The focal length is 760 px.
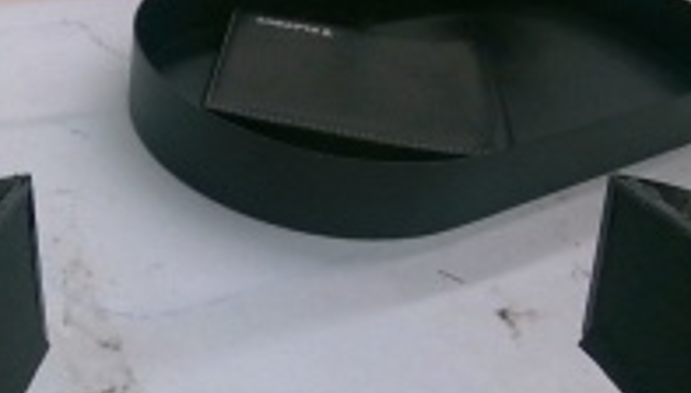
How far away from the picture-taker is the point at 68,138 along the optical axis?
258 mm

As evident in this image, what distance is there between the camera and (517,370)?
0.712 ft

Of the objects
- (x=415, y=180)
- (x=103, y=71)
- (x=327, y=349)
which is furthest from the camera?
(x=103, y=71)

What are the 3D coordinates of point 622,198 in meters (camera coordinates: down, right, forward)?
(0.000, 0.035, 0.103)

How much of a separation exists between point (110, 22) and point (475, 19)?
0.194 metres

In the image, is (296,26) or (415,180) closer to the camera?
(415,180)

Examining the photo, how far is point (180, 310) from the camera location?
206 mm

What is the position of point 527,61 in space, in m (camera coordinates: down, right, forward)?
(-0.066, 0.087, 0.389)

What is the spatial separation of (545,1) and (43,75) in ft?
0.922

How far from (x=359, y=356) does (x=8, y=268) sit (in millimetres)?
132

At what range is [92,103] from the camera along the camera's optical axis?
27.8 centimetres

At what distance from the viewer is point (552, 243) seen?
268 millimetres

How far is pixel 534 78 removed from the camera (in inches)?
14.68

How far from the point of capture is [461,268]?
24.7 cm

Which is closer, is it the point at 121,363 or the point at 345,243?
the point at 121,363

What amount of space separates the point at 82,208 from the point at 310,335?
0.272ft

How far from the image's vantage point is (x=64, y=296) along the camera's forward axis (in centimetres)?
20.0

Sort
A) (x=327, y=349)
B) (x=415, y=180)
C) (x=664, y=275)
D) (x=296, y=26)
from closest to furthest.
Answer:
(x=664, y=275), (x=327, y=349), (x=415, y=180), (x=296, y=26)

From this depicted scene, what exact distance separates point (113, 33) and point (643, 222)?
27.6cm

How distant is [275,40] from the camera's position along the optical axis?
1.037ft

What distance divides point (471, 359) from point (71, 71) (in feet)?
0.619

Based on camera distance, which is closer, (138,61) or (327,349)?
(327,349)

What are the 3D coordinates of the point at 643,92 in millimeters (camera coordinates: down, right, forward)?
(-49, 140, 385)
